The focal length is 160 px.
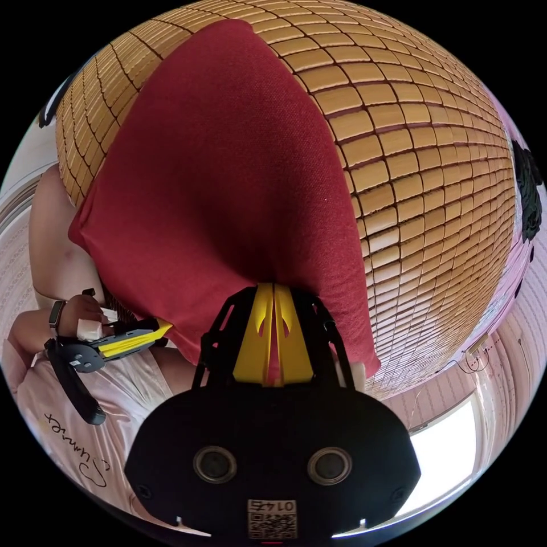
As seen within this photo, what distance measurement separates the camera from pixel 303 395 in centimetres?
4.6
